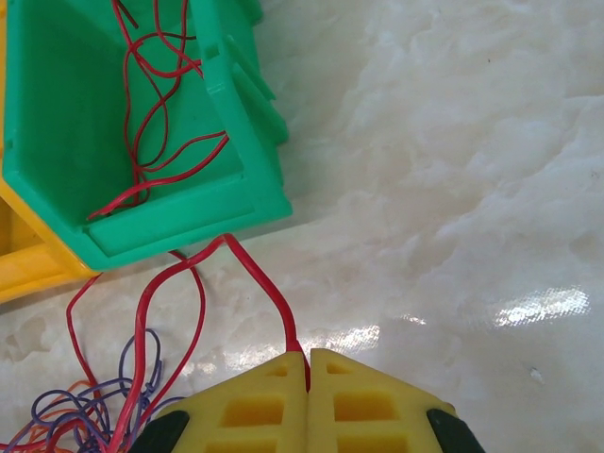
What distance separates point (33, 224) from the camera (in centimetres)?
18.9

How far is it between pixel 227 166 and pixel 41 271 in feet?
0.403

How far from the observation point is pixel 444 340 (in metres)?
0.168

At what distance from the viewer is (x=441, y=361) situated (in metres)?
0.167

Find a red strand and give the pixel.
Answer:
(263, 280)

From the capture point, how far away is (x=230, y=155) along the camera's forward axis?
0.224m

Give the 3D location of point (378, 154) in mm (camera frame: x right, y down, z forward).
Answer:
(40, -40, 195)

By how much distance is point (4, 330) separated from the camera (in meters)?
0.268

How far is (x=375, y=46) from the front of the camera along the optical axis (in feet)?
0.683

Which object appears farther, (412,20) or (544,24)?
(412,20)

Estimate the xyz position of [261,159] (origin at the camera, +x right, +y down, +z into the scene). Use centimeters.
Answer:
(-1.7, -3.0, 15.9)

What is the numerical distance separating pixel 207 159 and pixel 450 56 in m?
0.140

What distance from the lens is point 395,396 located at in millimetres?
68

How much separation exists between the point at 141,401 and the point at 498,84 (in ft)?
0.840

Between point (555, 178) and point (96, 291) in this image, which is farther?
point (96, 291)

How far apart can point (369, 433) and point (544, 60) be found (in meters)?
0.195

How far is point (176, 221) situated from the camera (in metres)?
0.185

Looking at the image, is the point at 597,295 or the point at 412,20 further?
the point at 412,20
